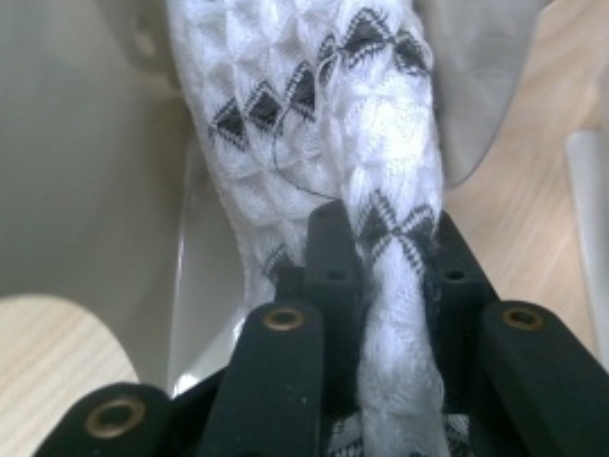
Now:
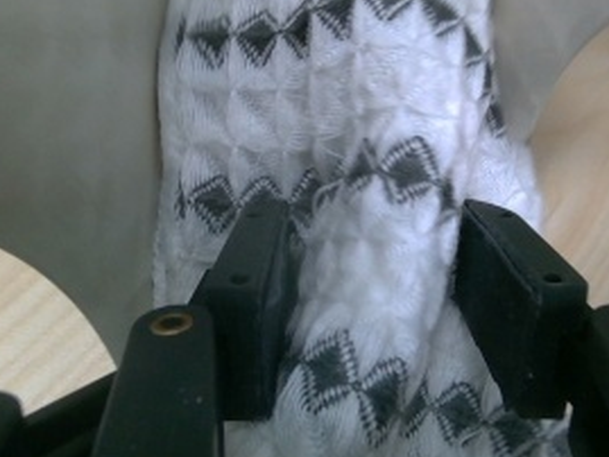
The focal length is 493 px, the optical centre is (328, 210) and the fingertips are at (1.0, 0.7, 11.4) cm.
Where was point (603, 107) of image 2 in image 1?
[486, 187]
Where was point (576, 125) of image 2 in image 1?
[467, 200]
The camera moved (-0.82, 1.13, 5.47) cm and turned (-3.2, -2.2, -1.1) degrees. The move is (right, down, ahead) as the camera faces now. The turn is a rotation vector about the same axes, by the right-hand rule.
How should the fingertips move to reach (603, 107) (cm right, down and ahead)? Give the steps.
In image 1: (486, 187)
Lens distortion: small
With the camera's turn undone = (486, 187) rotated by (3.2, 2.2, 1.1) degrees = (509, 162)
Disparity in x = 509 - 603 = -94 px
Pixels from centre = 509 - 328 = 181 px
Depth = (focal length * move right - pixels from centre * move ahead) / disparity = (493 * (-0.82) - 181 * 5.47) / (-94) = (-404.26 - 990.07) / (-94) = -1394.33 / (-94) = 14.8 cm
Right of the camera = (x - centre x) * depth / focal length = (603 - 328) * 14.8 / 493 = 8.3 cm
Down from the camera = (y - centre y) * depth / focal length = (107 - 210) * 14.8 / 493 = -3.1 cm
From the fingertips = (right, down, depth) - fingertips = (8.3, -3.1, 14.8) - (1.0, 0.7, 11.4) = (7.3, -3.8, 3.4) cm
If I closed now, would that point be between the fingertips? no
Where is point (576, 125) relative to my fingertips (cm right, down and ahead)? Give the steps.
In image 1: (467, 200)
Lens distortion: small
With the camera's turn undone = (467, 200) rotated by (3.2, 2.2, 1.1) degrees = (488, 175)
Disparity in x = 488 - 576 = -88 px
Pixels from centre = 488 - 328 = 160 px
Depth = (focal length * move right - pixels from centre * move ahead) / disparity = (493 * (-0.82) - 160 * 5.47) / (-88) = (-404.26 - 875.2) / (-88) = -1279.46 / (-88) = 14.5 cm
Right of the camera = (x - centre x) * depth / focal length = (576 - 328) * 14.5 / 493 = 7.3 cm
Down from the camera = (y - centre y) * depth / focal length = (125 - 210) * 14.5 / 493 = -2.5 cm
From the fingertips = (right, down, depth) - fingertips = (7.3, -2.5, 14.5) - (1.0, 0.7, 11.4) = (6.3, -3.2, 3.1) cm
If I closed now, would that point be between the fingertips? no
